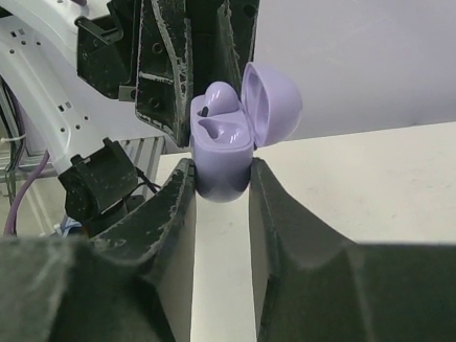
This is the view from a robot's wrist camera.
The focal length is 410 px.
(1) What is the distance that the fingertips are from the lavender charging case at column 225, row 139 (centimeters)?
Solution: 1.3 cm
